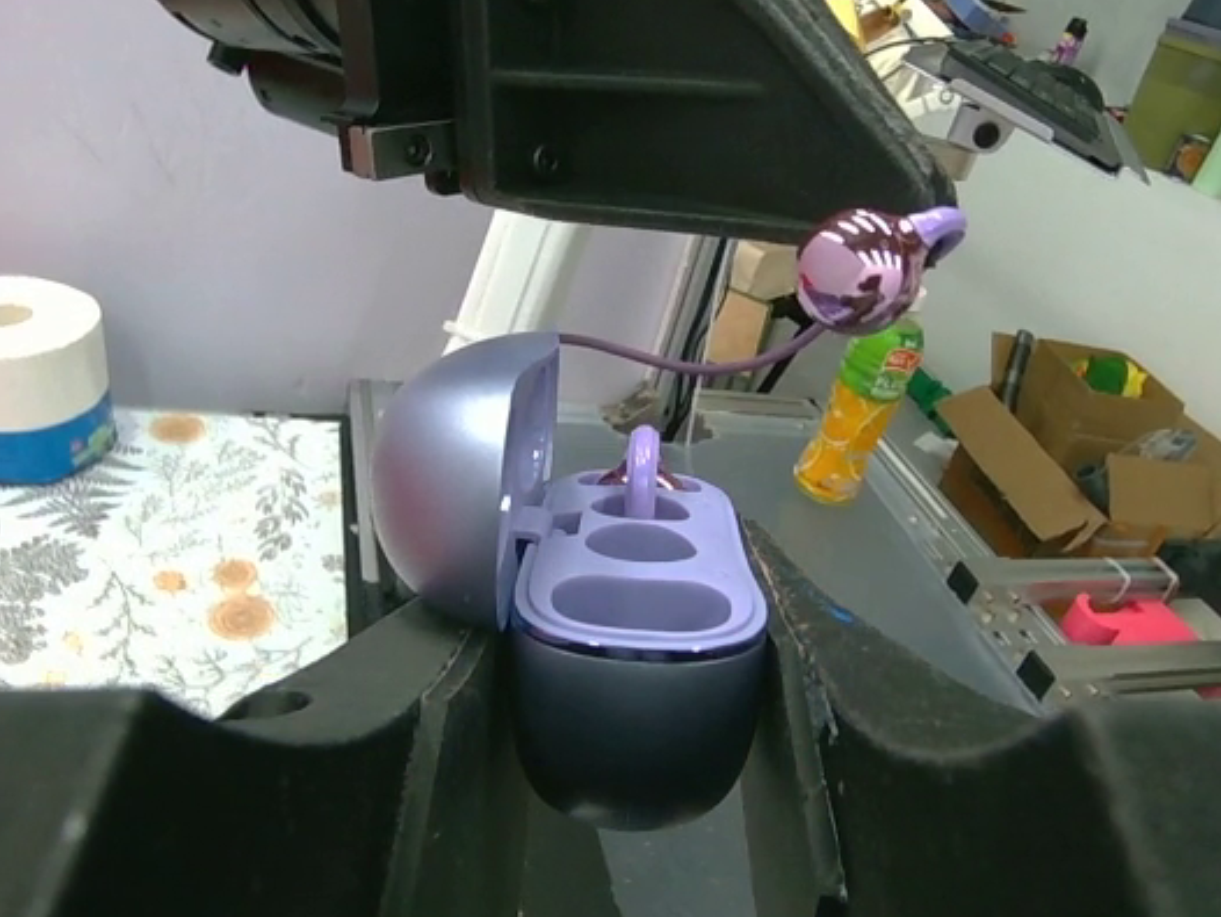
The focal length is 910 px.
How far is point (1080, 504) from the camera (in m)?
1.936
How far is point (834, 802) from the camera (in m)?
0.067
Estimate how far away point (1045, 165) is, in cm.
260.4
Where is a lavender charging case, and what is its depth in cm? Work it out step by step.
Location: (625, 611)
Edges: (447, 355), (725, 792)
Size in the image = √((725 − 447)² + (792 − 355)²) = 518 px
Actual size ≈ 5.5 cm
Distance from the camera = focal length × actual size ÷ size in the image = 910 × 5.5 ÷ 518 = 9.7 cm
